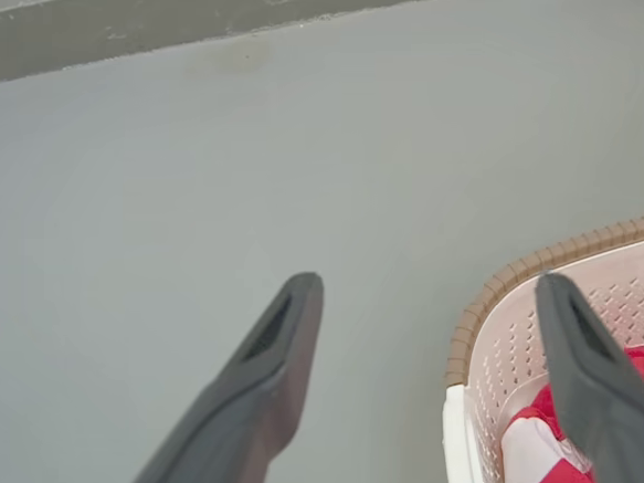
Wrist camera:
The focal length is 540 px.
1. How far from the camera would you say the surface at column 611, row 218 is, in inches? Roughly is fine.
16
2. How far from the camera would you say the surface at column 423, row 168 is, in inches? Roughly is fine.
18
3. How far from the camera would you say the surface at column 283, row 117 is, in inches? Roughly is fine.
21
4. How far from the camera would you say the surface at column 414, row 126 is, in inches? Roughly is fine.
19
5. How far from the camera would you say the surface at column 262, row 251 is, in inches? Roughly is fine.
18
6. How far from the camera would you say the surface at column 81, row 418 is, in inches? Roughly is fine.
17
